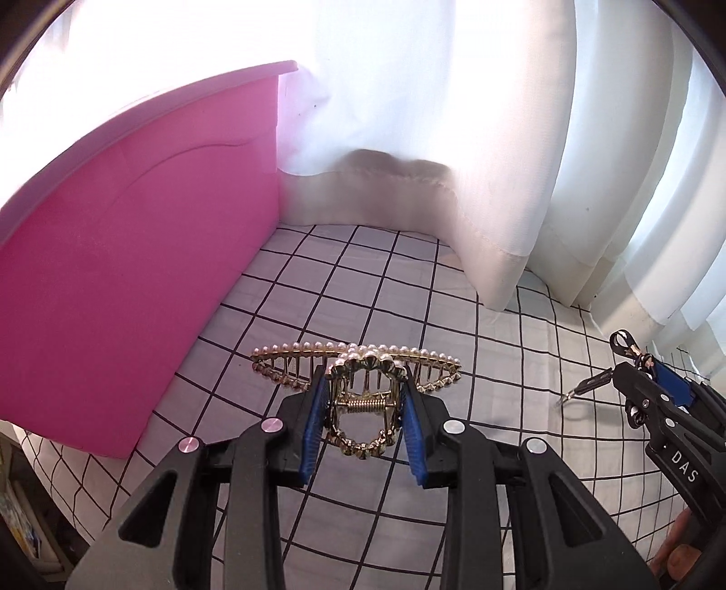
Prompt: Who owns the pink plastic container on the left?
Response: I can't tell from the photo who owns it.

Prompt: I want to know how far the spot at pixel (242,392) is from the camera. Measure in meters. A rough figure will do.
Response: 0.18 m

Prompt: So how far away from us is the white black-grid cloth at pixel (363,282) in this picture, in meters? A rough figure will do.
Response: 0.26 m

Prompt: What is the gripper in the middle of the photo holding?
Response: It is holding a gold-colored hair claw clip decorated with pearl-like beads.

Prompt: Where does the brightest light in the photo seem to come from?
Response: The brightest light comes through the white curtain at the back.

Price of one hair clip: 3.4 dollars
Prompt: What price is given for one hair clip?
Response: The price given for one hair clip is 3.4 dollars.

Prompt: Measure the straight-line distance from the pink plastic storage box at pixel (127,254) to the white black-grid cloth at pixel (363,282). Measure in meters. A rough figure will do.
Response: 0.20 m

